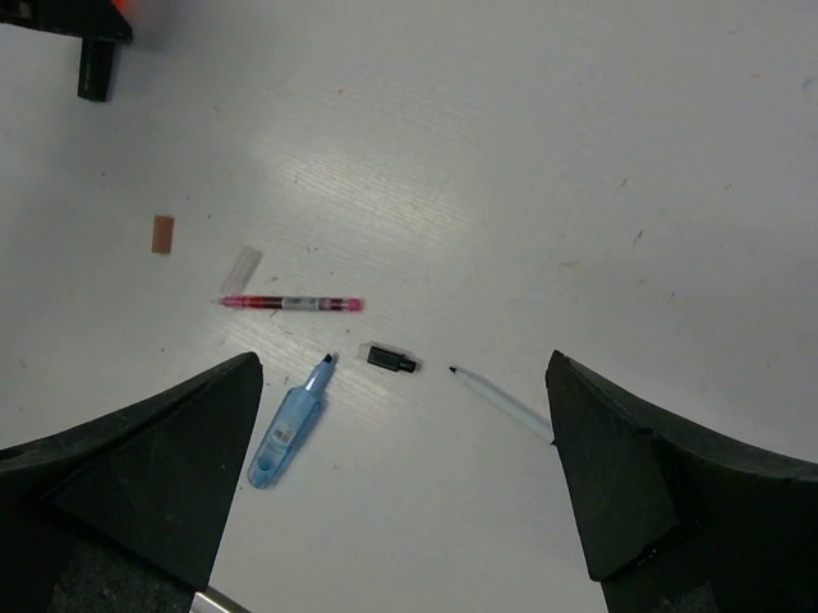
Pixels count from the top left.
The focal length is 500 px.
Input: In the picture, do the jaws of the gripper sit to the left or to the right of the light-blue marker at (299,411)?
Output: right
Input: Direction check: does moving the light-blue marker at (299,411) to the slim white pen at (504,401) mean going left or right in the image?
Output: right
